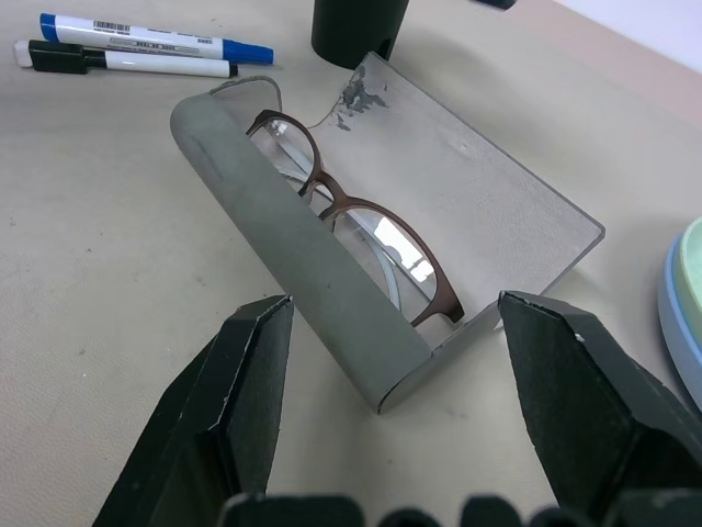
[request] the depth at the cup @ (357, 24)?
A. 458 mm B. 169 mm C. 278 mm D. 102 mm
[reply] C. 278 mm
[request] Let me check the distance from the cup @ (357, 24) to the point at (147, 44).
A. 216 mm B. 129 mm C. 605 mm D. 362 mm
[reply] B. 129 mm
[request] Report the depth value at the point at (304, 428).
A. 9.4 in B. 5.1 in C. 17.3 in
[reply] B. 5.1 in
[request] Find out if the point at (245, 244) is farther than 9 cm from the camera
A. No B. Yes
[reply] B. Yes
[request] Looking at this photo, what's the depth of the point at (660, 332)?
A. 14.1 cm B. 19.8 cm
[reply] B. 19.8 cm
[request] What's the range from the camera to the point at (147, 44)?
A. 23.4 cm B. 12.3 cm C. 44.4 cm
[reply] A. 23.4 cm
